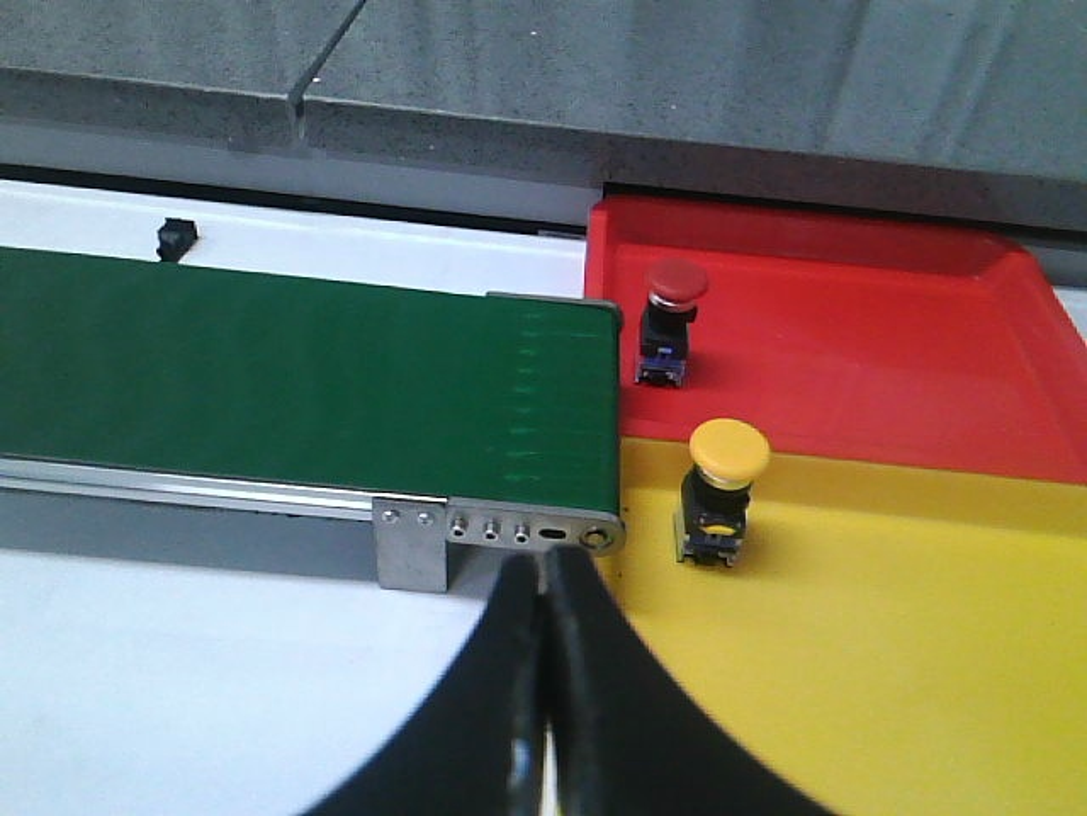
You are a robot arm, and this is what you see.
With sorted(objs, key=lambda o: -o.x), would the red tray at (867, 339) appear before or after a detection at the image's centre column? before
The yellow tray at (889, 646) should sit in the middle of the final image. Trimming is not allowed, only adding canvas: which side, right or left? right
